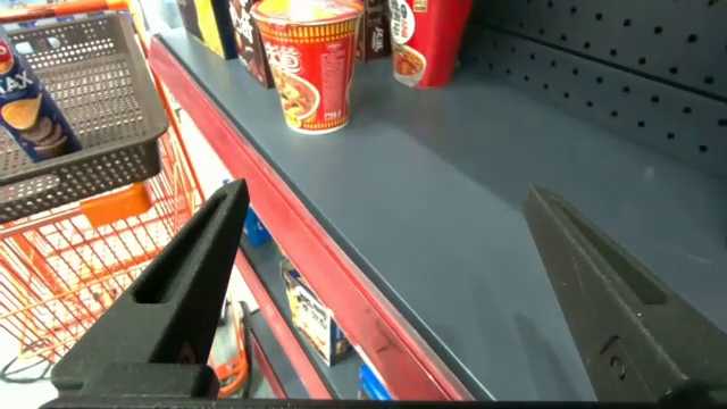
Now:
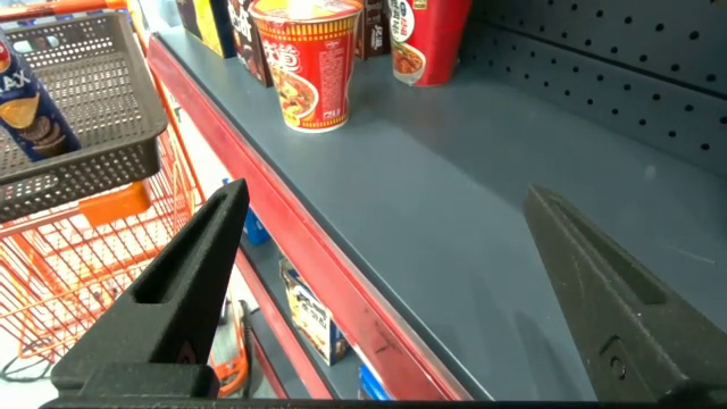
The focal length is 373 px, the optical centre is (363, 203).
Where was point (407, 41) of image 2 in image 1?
[407, 43]
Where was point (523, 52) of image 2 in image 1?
[522, 55]
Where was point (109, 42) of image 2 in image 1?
[110, 43]
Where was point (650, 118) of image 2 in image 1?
[648, 120]
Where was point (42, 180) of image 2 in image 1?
[44, 180]
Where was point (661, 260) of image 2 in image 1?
[660, 261]
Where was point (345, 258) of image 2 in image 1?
[347, 258]
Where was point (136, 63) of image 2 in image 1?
[138, 64]
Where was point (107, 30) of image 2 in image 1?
[108, 31]
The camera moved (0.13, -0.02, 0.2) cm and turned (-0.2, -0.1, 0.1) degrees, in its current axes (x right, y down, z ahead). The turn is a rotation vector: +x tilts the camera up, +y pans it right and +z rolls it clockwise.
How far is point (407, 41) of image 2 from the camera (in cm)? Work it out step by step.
Same point in image 1: (407, 43)
Lens distortion: small
Without the rotation = (407, 43) rotated by (0.2, 0.1, -0.1) degrees = (407, 41)
Shift in x = 407 - 407 = 0 px, too small to triangulate
Estimated depth ~ 41.4 cm
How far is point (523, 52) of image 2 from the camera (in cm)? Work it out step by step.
Same point in image 1: (522, 55)
Lens distortion: small
Without the rotation = (522, 55) rotated by (0.2, 0.1, -0.1) degrees = (523, 53)
Shift in y = 53 - 52 = 1 px, too small to triangulate
Estimated depth ~ 42.2 cm
